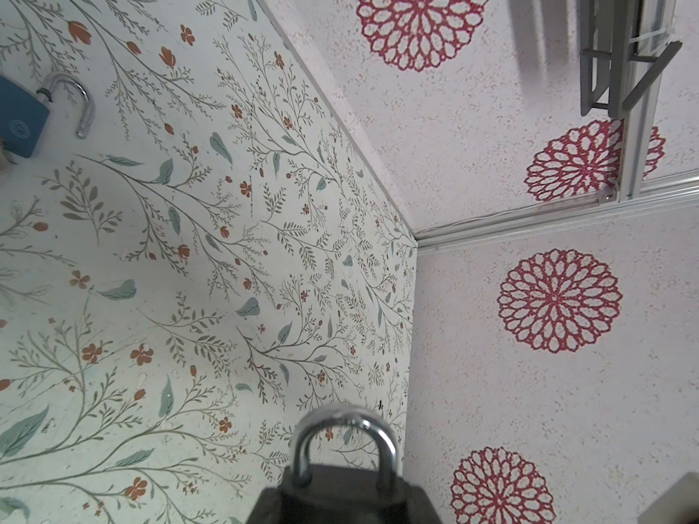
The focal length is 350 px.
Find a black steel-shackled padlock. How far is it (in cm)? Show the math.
Position in the image: (345, 506)
Edge pixels: (279, 487), (405, 501)
Size in pixels = sqrt((405 - 279)^2 + (501 - 487)^2) = 127 px
Actual size ≈ 3.1 cm
Distance from the camera = focal length * actual size / size in pixels = 350 * 3.1 / 127 = 8.5 cm
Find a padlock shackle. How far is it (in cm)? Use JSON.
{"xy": [335, 415], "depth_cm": 8.1}
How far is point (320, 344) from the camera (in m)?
0.485
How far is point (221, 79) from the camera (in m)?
0.379
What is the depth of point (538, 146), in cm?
61.8
